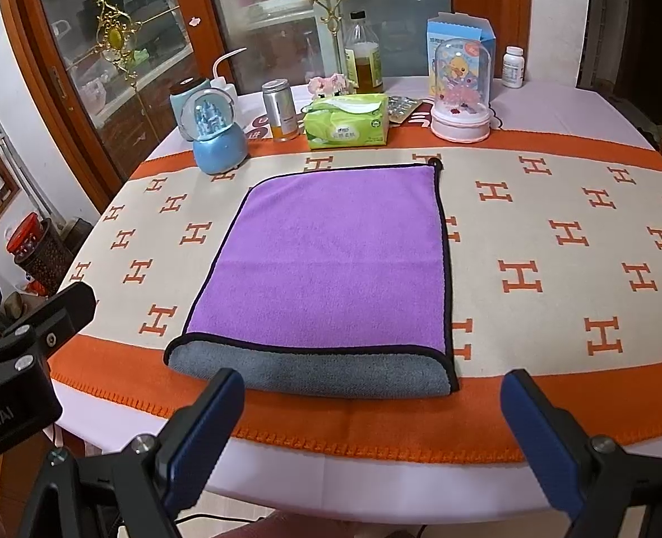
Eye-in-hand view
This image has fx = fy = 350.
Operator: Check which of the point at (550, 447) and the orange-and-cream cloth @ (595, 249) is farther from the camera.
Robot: The orange-and-cream cloth @ (595, 249)
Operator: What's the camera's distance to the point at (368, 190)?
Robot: 18.4 inches
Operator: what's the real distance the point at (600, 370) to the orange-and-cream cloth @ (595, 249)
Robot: 6.7 inches
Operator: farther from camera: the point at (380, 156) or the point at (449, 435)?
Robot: The point at (380, 156)
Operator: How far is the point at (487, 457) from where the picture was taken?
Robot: 9.2 inches
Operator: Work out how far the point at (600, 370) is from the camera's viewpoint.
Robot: 9.8 inches
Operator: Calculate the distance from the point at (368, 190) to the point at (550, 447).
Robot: 16.8 inches
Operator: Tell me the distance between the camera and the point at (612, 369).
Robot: 9.7 inches
